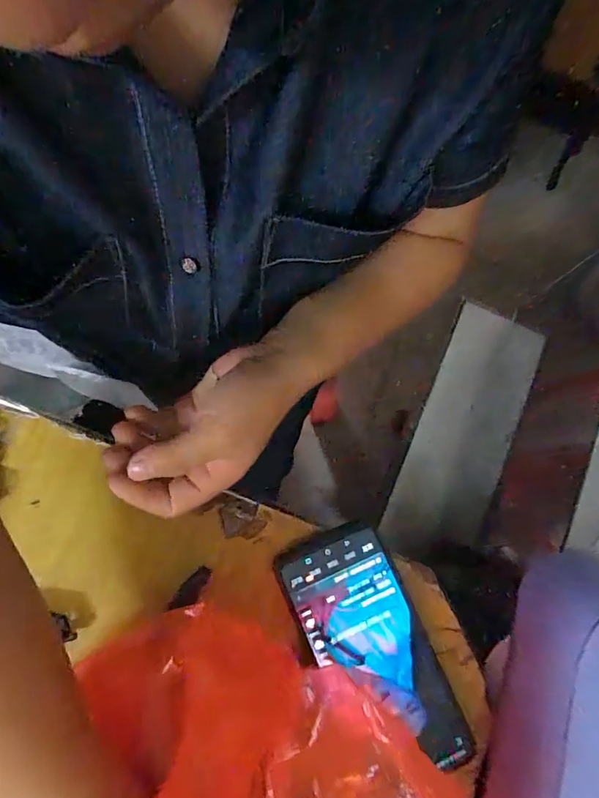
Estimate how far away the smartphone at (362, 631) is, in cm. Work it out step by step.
Edges: (330, 529), (445, 770)
Real size parallel to the image plane ≈ 18.0 cm
Size in the image = √((445 − 330)² + (770 − 529)²) = 267 px
Focal length ≈ 450 px
Depth = focal length × real size ÷ size in the image = 450 × 18.0 ÷ 267 = 30.3 cm
